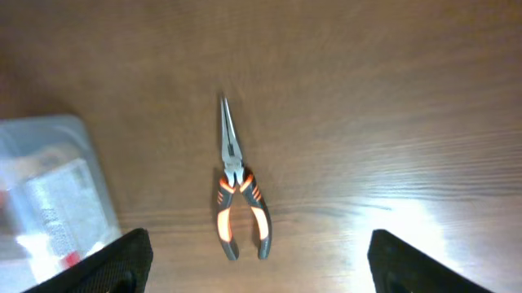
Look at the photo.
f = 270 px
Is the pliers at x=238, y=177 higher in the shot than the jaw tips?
Yes.
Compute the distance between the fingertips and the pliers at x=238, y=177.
Approx. 16.2 cm.
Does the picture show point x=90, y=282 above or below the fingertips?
Below.
